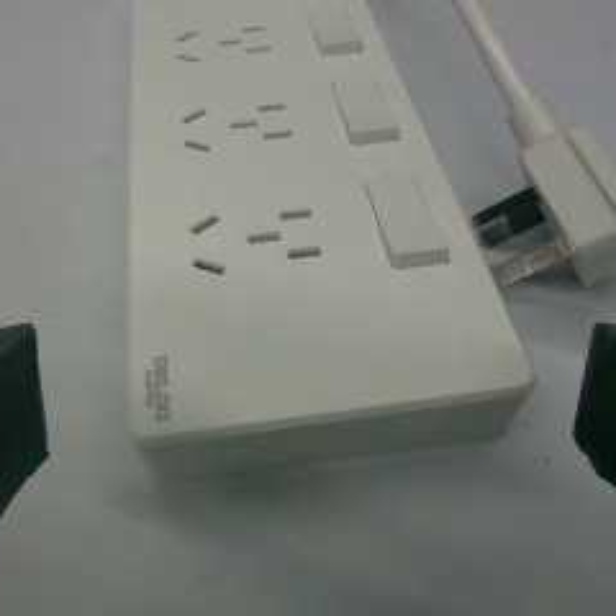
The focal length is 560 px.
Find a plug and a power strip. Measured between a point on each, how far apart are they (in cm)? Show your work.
Plug: at (578, 198), depth ~ 13.3 cm
Power strip: at (327, 345), depth ~ 12.3 cm
Gap across the image ~ 7.1 cm
Depth gap = 13.3 - 12.3 = 1.0 cm
Straight-line distance = sqrt(gap across the image**2 + depth gap**2) = sqrt(7.1**2 + 1.0**2) = 7.2 cm
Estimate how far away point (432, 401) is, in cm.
11.5
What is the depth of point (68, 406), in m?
0.144
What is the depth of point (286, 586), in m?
0.118
